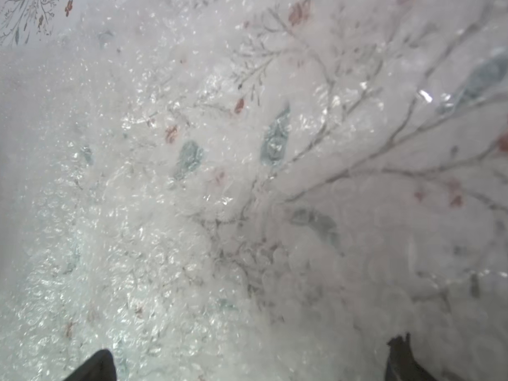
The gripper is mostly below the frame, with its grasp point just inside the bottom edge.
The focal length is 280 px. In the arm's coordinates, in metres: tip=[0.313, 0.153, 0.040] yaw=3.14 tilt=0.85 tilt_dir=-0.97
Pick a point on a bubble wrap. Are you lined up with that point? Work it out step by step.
Bubble wrap: pixel (184, 209)
Spot straight below the gripper: (290, 349)
Error right in the picture ≈ -0.065 m
Error up in the picture ≈ 0.064 m
Picture right, in the arm's axes = (cos(yaw), sin(yaw)) = (cos(3.14), sin(3.14)) = (-1.000, 0.002)
Picture up, in the arm's axes = (-sin(yaw), cos(yaw)) = (-0.002, -1.000)
Move = error right × picture right + error up × picture up = -0.065 × (-1.000, 0.002) + 0.064 × (-0.002, -1.000) = (0.065, -0.064) m
Goal = tip + move = (0.313, 0.153) + (0.065, -0.064) = (0.378, 0.089) m
Distance to move = √(0.065² + (-0.064)²) = 0.091 m
Lined up (within 0.02 m)? 0.091 ≥ 0.02, so no
